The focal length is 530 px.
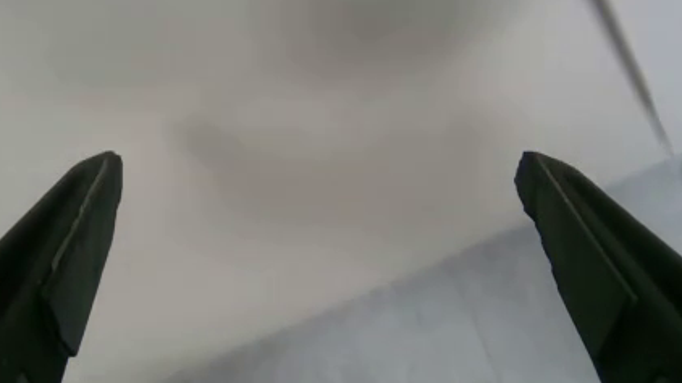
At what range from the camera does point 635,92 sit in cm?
23.7

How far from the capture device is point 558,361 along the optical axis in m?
0.674

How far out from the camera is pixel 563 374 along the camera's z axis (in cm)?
67.0

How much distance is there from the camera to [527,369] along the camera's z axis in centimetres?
69.4

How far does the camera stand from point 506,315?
720mm

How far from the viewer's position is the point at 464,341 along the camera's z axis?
747 millimetres
